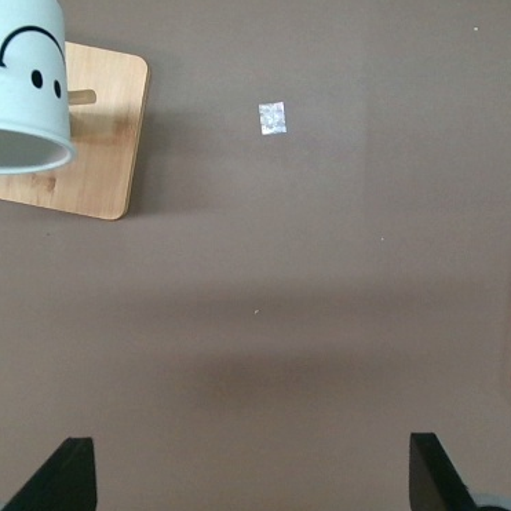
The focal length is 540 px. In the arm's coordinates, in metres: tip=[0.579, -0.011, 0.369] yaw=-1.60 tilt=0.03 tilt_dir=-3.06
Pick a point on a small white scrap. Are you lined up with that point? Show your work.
Small white scrap: at (272, 112)
Spot straight below the gripper: (278, 264)
Error right in the picture ~ -0.003 m
Error up in the picture ~ 0.150 m
Picture right, in the arm's axes = (cos(yaw), sin(yaw)) = (cos(-1.60), sin(-1.60)) = (-0.029, -1.000)
Picture up, in the arm's axes = (-sin(yaw), cos(yaw)) = (1.000, -0.029)
Move = error right * picture right + error up * picture up = -0.003 * (-0.029, -1.000) + 0.150 * (1.000, -0.029) = (0.150, -0.001) m
Target = tip + move = (0.579, -0.011) + (0.150, -0.001) = (0.729, -0.012) m
Distance to move = sqrt(0.150**2 + (-0.001)**2) = 0.150 m
Lined up (within 0.02 m)? 0.150 >= 0.02, so no
